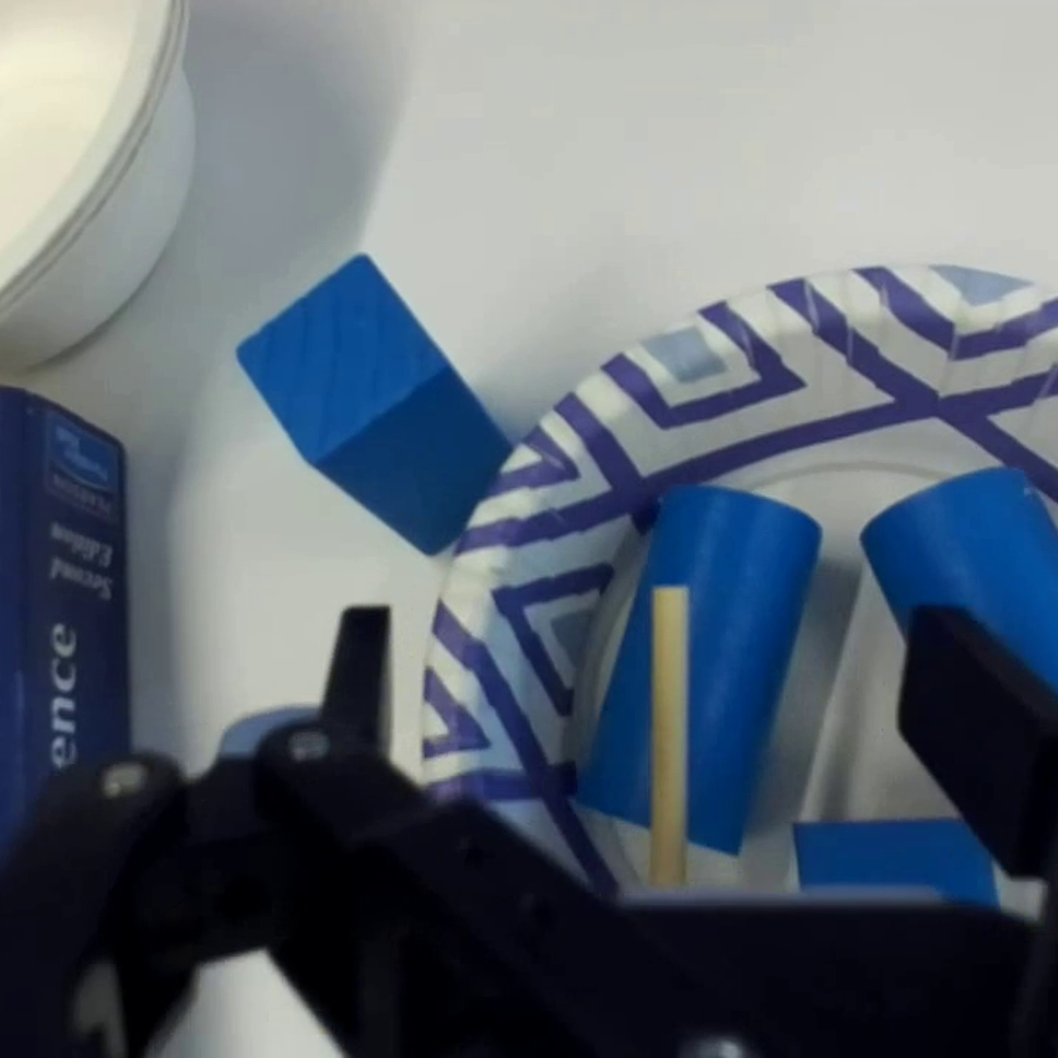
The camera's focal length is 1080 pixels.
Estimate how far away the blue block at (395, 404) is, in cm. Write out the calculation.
True span ≈ 2.8 cm
Edges: (313, 468), (449, 363)
Span in the image = √((449 − 313)² + (468 − 363)²) = 172 px
Depth = focal length × true span / span in the image = 1080 × 2.8 / 172 = 17.6 cm
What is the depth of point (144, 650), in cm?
24.5
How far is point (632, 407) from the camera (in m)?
0.18
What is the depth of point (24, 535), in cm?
21.8
